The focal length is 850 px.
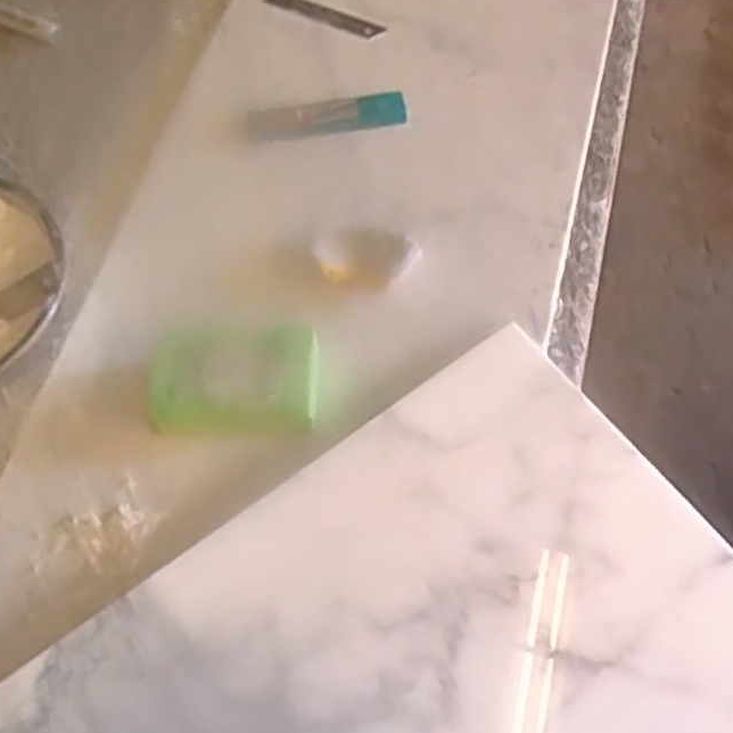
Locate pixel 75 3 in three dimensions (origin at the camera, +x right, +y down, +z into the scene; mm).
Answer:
(-221, -280, 735)

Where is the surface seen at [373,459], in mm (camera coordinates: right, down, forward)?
(7, 55, 487)

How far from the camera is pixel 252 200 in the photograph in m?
0.60

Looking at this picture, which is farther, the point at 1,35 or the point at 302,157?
the point at 1,35

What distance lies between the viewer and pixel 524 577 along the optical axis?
454 millimetres

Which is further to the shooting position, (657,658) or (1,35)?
(1,35)

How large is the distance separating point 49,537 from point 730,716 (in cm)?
39.7

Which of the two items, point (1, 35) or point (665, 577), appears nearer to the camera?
point (665, 577)

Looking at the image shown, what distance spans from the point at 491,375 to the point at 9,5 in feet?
1.65

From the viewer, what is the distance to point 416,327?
544 millimetres

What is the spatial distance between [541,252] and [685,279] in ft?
3.21

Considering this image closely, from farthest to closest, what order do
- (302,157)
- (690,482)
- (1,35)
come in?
(690,482)
(1,35)
(302,157)

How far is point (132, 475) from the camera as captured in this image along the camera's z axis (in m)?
0.51

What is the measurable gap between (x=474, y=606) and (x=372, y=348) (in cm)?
17.4

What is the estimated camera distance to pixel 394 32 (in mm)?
695

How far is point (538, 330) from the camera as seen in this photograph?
54.9cm

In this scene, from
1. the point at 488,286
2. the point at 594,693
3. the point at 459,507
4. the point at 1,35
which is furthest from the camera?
the point at 1,35

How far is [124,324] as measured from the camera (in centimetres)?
56.2

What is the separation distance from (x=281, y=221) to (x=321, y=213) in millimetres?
27

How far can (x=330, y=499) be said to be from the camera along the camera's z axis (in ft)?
1.56

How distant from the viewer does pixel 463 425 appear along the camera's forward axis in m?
0.50

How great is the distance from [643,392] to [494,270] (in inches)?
31.75

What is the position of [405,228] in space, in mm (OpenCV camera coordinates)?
(30, -89, 577)
